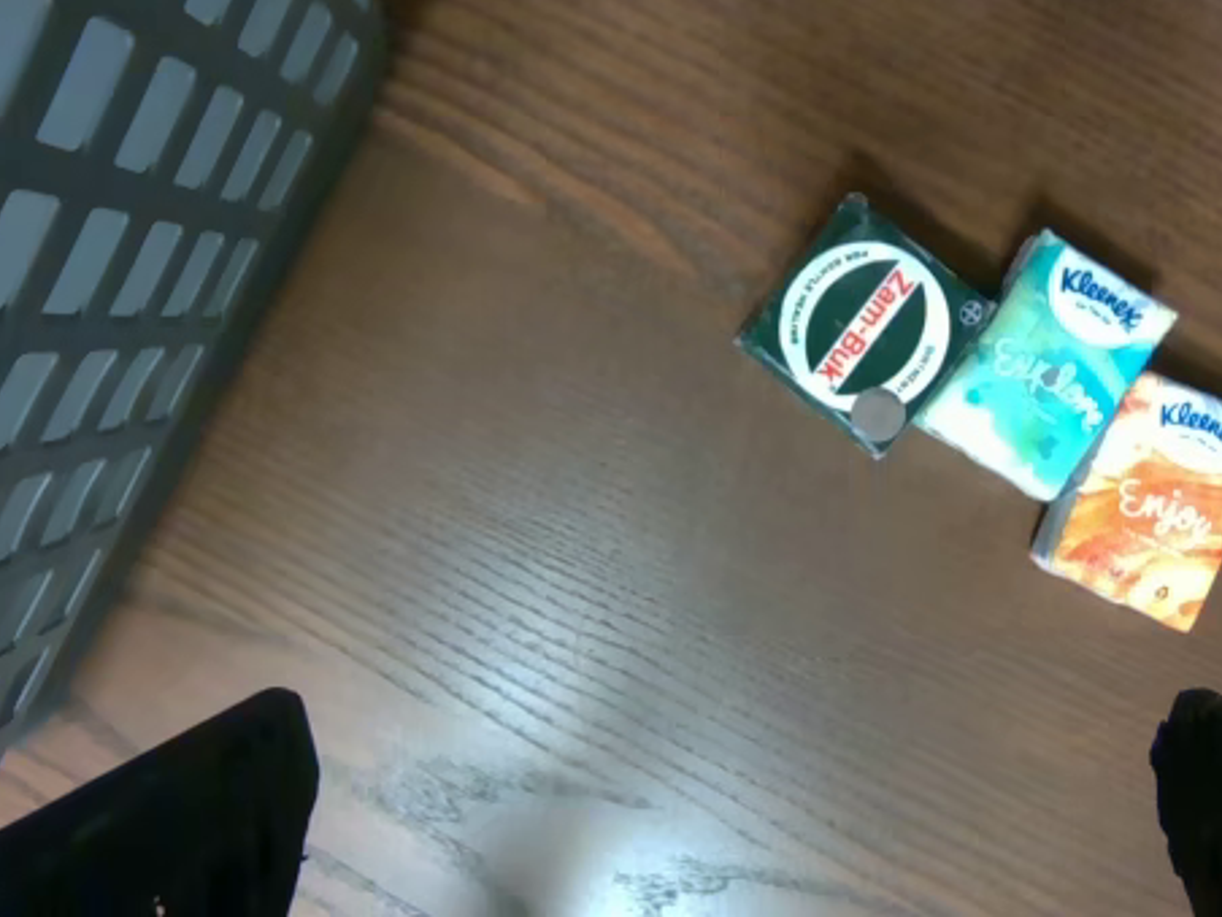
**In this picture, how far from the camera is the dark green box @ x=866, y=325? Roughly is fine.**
28 cm.

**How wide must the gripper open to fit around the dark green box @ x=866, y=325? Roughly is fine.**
I'd put it at 6 cm.

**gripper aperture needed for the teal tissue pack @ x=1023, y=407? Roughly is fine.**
roughly 5 cm

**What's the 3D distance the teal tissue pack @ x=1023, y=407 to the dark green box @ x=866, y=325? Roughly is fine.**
Straight line: 6 cm.

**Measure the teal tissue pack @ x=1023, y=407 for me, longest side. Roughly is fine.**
close to 7 cm

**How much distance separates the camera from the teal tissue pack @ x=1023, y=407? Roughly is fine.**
Looks like 28 cm.

